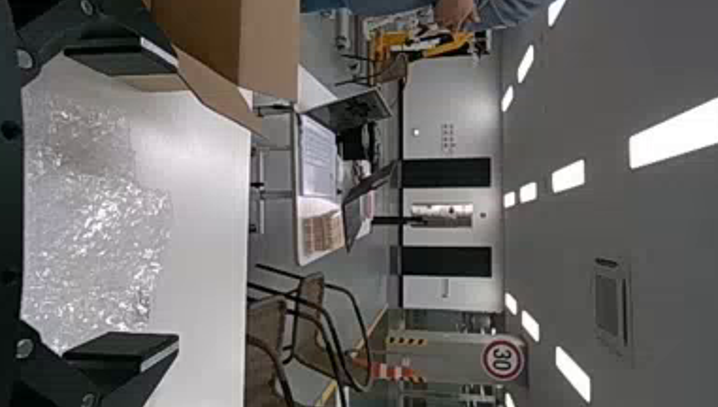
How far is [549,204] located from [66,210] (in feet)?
20.940

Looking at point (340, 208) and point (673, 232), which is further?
point (673, 232)

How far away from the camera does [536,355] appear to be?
6.603m

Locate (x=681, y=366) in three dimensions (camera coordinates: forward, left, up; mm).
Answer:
(2745, -2207, -1118)

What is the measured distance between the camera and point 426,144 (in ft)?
31.897

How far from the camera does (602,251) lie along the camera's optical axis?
4050mm

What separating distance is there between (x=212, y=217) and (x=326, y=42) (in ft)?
12.795

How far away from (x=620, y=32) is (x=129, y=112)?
4.439 meters

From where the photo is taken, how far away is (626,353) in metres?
3.474

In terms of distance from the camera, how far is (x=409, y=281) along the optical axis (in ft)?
32.902

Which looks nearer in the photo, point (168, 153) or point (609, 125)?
point (168, 153)

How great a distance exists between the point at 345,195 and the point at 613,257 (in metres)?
3.262

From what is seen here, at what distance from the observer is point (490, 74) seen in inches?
368.80

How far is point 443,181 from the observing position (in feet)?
31.980

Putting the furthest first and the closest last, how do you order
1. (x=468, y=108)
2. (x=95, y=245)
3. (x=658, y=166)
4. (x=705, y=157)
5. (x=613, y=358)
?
(x=468, y=108) > (x=613, y=358) > (x=658, y=166) > (x=705, y=157) > (x=95, y=245)

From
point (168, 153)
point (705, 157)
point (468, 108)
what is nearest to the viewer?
point (168, 153)

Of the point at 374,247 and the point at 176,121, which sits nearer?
the point at 176,121

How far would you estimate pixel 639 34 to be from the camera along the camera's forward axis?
3321mm

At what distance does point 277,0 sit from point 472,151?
9536 millimetres

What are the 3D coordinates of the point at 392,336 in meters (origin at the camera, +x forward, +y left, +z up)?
(7.942, -0.660, -2.580)

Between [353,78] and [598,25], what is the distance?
9.173ft

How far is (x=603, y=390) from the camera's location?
4.000m

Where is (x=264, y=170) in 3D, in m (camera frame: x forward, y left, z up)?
(2.583, 0.591, 0.208)
